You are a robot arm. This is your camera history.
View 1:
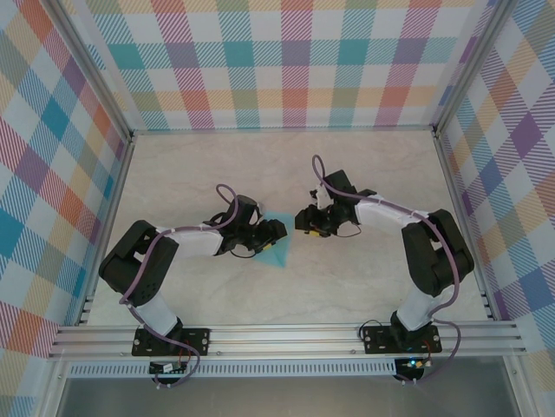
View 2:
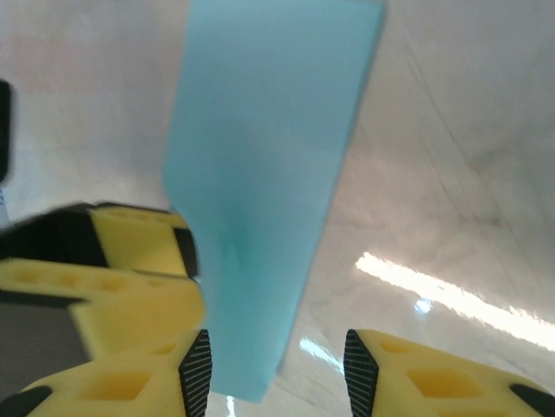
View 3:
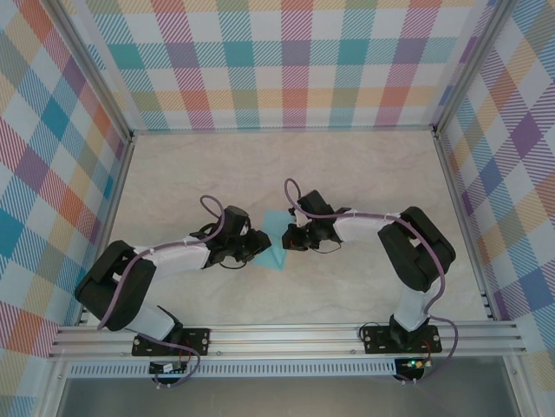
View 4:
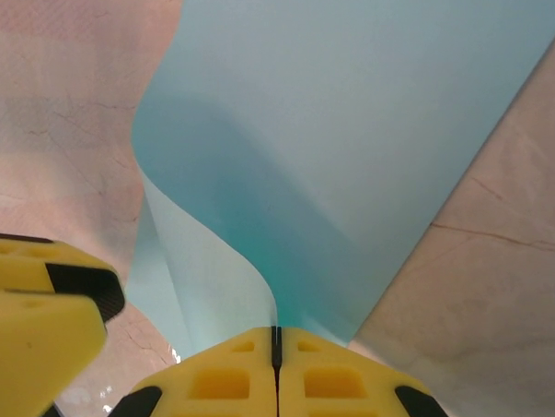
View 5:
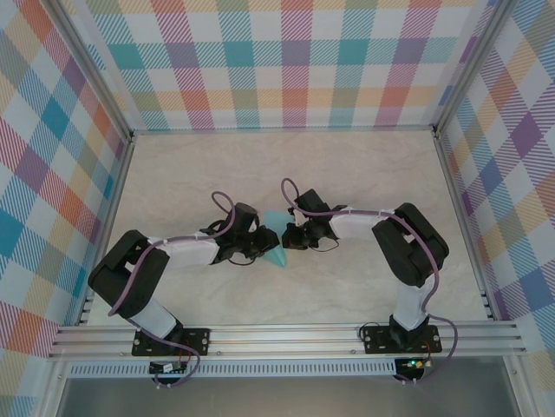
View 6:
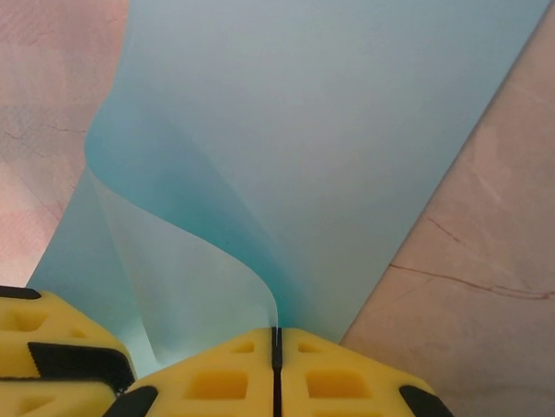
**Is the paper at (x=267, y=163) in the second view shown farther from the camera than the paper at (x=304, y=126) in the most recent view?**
yes

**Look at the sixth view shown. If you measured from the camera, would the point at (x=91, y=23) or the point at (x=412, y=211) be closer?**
point at (x=412, y=211)

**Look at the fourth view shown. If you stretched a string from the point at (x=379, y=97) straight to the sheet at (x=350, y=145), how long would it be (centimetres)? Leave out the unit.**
1.3

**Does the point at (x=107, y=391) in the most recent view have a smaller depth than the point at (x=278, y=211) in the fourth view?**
yes

